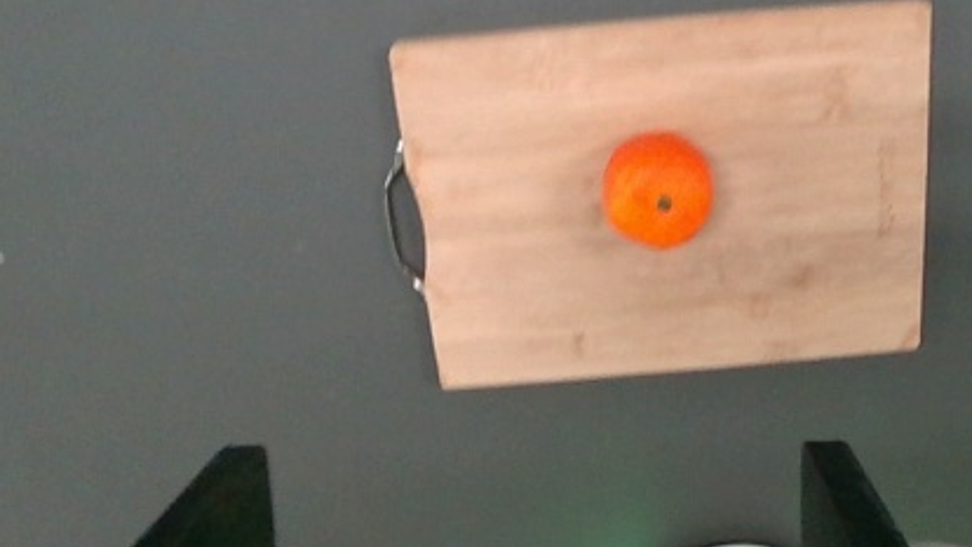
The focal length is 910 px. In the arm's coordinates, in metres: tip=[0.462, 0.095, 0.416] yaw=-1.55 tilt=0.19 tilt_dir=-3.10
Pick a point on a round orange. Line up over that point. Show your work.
Round orange: pixel (660, 184)
Spot straight below the gripper: (575, 73)
Offset right in the image ≈ 0.048 m
Offset up in the image ≈ -0.055 m
Image right, in the arm's axes = (cos(yaw), sin(yaw)) = (cos(-1.55), sin(-1.55)) = (0.021, -1.000)
Image up, in the arm's axes = (-sin(yaw), cos(yaw)) = (1.000, 0.021)
Move = offset right * image right + offset up * image up = 0.048 * (0.021, -1.000) + (-0.055) * (1.000, 0.021) = (-0.054, -0.049) m
Target = tip + move = (0.462, 0.095) + (-0.054, -0.049) = (0.408, 0.046) m
Distance to move = sqrt((-0.054)^2 + (-0.049)^2) = 0.073 m
Lined up to begin with (within 0.02 m)? 0.073 >= 0.02, so no
